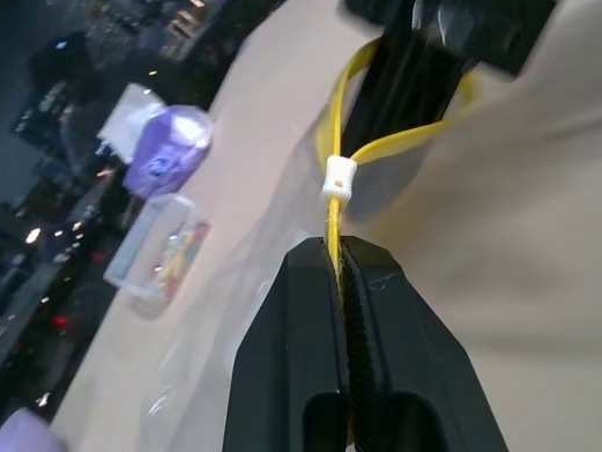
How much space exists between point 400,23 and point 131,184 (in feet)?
1.737

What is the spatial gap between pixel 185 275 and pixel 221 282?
3.43 inches

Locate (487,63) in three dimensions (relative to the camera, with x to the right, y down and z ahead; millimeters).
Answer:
(52, -46, 129)

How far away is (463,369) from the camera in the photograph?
6.5cm

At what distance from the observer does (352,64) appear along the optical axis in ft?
0.443

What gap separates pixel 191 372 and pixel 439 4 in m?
0.254

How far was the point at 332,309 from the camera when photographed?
7.1 centimetres

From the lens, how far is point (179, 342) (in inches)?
13.32

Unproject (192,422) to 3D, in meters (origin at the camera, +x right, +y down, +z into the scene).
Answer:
(-0.062, 0.112, 0.260)

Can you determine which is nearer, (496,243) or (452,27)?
(452,27)

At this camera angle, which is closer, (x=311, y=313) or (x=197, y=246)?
(x=311, y=313)

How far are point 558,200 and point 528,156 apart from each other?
0.086 feet

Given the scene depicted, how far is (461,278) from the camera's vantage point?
6.82 inches

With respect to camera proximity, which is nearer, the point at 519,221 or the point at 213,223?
the point at 519,221

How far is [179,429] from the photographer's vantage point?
0.880 feet

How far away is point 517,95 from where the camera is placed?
198mm

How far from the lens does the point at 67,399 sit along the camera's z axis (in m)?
0.496
